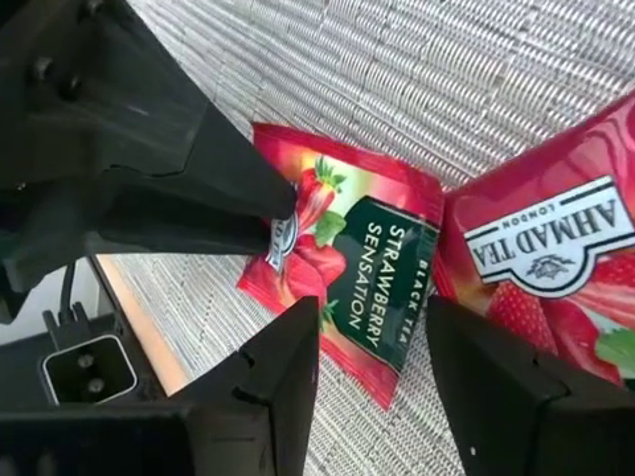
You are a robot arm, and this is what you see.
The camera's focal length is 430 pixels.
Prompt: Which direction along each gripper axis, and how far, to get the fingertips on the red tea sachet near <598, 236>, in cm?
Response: Right 3.9 cm, up 2.8 cm and back 2.2 cm.

